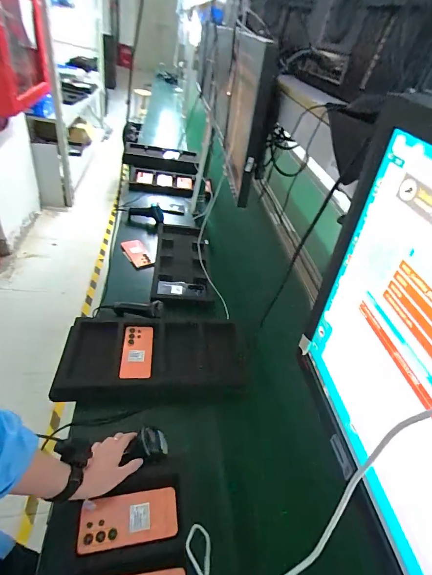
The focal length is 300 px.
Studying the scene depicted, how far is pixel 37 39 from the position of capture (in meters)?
1.77

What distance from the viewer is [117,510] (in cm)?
55.3

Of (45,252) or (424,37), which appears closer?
(424,37)

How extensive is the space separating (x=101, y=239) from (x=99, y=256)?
25.3cm

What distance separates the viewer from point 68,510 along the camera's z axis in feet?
1.76

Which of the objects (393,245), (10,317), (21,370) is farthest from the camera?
(10,317)

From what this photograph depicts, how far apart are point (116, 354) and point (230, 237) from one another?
2.296 ft

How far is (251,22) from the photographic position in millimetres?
902

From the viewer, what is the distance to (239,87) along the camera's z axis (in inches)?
29.16

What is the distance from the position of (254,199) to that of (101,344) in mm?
711

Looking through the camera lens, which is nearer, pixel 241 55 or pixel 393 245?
pixel 393 245

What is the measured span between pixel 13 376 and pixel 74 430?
3.433ft

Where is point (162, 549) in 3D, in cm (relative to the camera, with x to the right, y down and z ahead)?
(-9.3, 45.4, 52.5)

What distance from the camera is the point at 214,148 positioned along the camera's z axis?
46.50 inches

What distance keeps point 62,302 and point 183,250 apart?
1.09m

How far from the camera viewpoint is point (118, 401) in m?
0.74

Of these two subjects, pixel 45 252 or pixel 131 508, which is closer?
pixel 131 508

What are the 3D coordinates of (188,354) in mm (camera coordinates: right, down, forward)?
(-76, 188, 853)

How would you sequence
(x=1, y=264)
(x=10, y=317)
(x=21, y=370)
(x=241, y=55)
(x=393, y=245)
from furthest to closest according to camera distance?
(x=1, y=264)
(x=10, y=317)
(x=21, y=370)
(x=241, y=55)
(x=393, y=245)

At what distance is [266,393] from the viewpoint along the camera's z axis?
791 mm

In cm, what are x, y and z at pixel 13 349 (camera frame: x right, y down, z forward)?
(-106.1, 32.6, 158.8)

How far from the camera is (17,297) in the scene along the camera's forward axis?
182.4cm

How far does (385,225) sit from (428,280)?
0.196 ft
